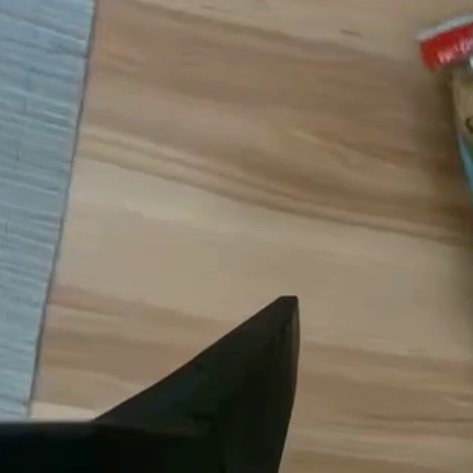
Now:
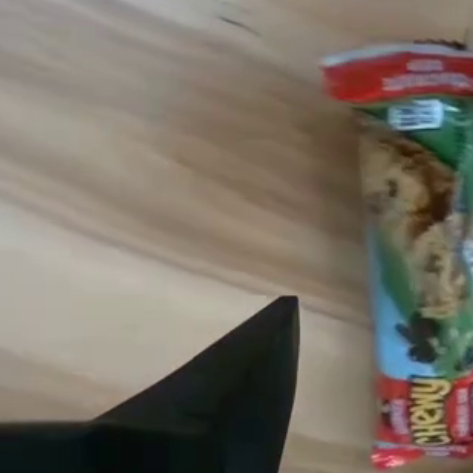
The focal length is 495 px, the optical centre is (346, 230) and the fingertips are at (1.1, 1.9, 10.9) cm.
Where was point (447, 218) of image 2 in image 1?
out of view
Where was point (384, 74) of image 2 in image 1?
[461, 36]
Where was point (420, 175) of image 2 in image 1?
out of view
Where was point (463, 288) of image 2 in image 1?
out of view
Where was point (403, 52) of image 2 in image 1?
[468, 22]
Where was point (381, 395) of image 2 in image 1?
out of view
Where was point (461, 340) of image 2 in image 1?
out of view
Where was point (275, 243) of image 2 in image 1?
[394, 186]
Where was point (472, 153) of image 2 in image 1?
out of view
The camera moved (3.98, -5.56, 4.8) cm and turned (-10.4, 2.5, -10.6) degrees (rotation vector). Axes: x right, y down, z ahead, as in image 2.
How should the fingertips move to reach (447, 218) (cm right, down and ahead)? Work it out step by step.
Same point in image 1: out of view, so can't triangulate
Estimated depth ~ 12.7 cm
Right of the camera = (x - centre x) * depth / focal length = (447 - 346) * 12.7 / 495 = 2.6 cm
Down from the camera = (y - centre y) * depth / focal length = (218 - 230) * 12.7 / 495 = -0.3 cm
Offset = (right, down, depth) - fingertips = (2.6, -0.3, 12.7) - (1.1, 1.9, 10.9) = (1.5, -2.2, 1.8) cm
Is that point where the fingertips would close? no
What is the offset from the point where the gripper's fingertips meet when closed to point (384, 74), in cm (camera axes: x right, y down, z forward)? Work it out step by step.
Same point in image 1: (461, 36)
Lens distortion: small
With the camera's turn undone = (461, 36) rotated by (10.4, -2.5, 10.6) degrees = (493, -48)
Parallax in y = -48 - 74 = -122 px
Pixels from centre = -48 - 230 = -278 px
Depth = (focal length * move down - pixels from centre * move ahead) / parallax = (495 * (-5.56) - (-278) * 4.8) / (-122) = (-2752.2 - (-1334.4)) / (-122) = -1417.8 / (-122) = 11.6 cm
Right of the camera = (x - centre x) * depth / focal length = (384 - 346) * 11.6 / 495 = 0.9 cm
Down from the camera = (y - centre y) * depth / focal length = (74 - 230) * 11.6 / 495 = -3.7 cm
Offset = (right, down, depth) - fingertips = (0.9, -3.7, 11.6) - (1.1, 1.9, 10.9) = (-0.2, -5.6, 0.7) cm
Is that point where the fingertips would close? no
